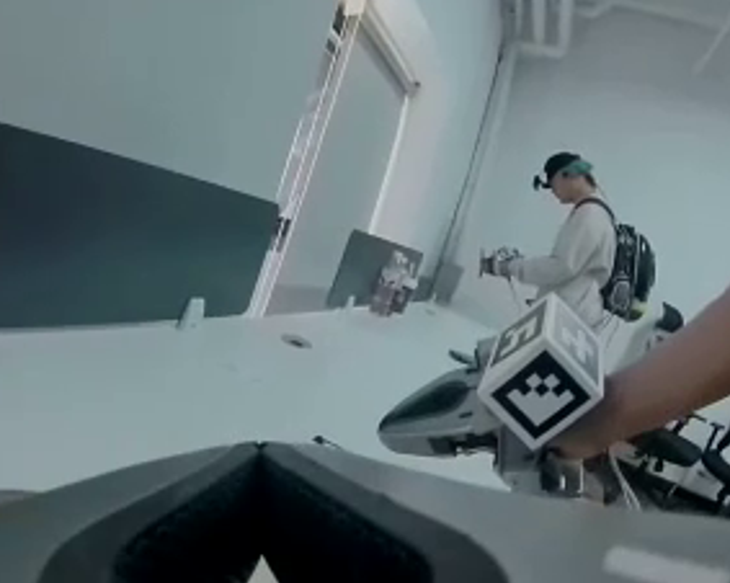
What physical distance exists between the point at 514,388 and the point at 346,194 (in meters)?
1.34

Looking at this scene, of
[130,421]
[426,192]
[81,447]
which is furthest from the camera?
[426,192]

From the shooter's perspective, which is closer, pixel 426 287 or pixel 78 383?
pixel 78 383

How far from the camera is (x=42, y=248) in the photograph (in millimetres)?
343

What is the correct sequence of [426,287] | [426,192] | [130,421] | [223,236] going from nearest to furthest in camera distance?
[130,421], [223,236], [426,192], [426,287]

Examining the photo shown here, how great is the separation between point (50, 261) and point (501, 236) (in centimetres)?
297.9

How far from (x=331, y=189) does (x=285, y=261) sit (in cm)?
33.9

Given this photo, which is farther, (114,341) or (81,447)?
(114,341)

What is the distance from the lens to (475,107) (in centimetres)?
245.4

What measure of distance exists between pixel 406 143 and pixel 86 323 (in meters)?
1.68

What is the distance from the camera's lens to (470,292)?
9.891 feet

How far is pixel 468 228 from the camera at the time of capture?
3021 millimetres

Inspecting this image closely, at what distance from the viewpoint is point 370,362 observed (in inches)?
32.86

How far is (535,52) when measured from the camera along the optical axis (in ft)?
9.20

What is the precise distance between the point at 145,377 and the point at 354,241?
0.74 m

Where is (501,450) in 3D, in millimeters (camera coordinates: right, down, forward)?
(108, 122, 298)

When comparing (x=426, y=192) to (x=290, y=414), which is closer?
(x=290, y=414)

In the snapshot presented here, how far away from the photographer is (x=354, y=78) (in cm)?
128.8

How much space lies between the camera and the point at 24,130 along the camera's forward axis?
0.27 metres

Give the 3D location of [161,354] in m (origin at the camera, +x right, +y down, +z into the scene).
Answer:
(-0.278, 0.093, 0.487)

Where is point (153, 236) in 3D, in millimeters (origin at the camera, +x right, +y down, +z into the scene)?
(-292, -76, 483)

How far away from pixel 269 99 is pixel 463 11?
135.9cm

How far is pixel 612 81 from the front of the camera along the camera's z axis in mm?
2699
